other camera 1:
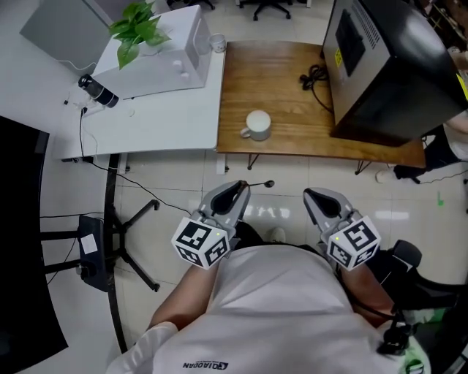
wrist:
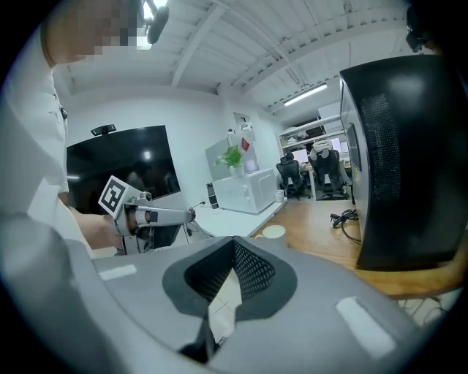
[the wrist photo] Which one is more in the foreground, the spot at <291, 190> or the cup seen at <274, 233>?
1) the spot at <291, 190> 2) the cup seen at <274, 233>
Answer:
2
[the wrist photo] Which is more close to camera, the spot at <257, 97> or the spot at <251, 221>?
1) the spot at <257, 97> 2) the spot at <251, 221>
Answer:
2
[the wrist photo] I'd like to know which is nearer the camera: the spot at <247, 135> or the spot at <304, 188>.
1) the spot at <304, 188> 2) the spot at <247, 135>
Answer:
2
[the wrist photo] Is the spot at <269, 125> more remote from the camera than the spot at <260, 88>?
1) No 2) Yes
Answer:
2
